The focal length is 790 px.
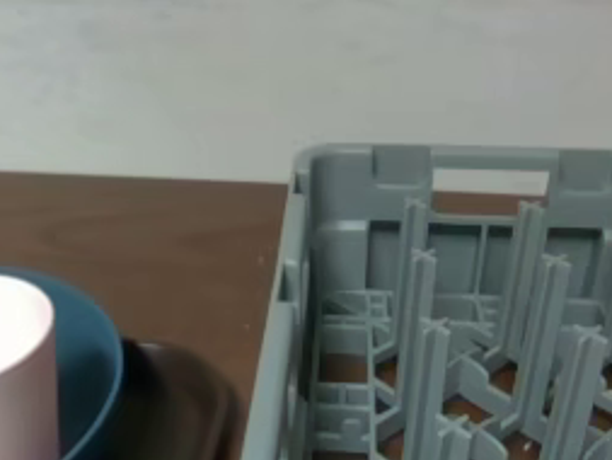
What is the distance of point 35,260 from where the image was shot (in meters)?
0.496

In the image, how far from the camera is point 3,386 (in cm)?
24.8

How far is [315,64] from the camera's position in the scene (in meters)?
0.563

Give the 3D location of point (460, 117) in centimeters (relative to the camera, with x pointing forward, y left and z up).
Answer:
(57.0, -10.7, 7.8)

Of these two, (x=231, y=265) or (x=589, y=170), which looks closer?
(x=589, y=170)

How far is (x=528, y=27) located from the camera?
540 mm

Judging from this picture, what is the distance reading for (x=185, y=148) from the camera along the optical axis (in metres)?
0.602

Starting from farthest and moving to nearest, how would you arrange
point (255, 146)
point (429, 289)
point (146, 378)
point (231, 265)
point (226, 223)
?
point (255, 146) → point (226, 223) → point (231, 265) → point (146, 378) → point (429, 289)

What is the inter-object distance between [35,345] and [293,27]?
0.354 meters

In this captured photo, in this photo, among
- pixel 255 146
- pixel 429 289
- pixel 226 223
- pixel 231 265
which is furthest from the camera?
pixel 255 146

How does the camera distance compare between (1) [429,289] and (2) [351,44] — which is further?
(2) [351,44]

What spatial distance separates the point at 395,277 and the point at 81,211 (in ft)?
0.835

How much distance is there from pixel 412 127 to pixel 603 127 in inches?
5.08

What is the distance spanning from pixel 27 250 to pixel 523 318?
0.313 meters

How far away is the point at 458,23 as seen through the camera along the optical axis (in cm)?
54.2

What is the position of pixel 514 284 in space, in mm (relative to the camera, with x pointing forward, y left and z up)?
(401, -103, -28)

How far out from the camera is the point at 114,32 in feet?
1.858

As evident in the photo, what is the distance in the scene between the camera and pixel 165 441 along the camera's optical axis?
34.1 centimetres

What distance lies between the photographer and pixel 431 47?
0.551 meters

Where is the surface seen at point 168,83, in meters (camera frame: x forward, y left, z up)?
(0.579, 0.102, 0.107)

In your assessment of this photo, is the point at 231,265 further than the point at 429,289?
Yes

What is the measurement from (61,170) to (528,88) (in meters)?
0.355

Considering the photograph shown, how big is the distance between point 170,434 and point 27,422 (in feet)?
0.303
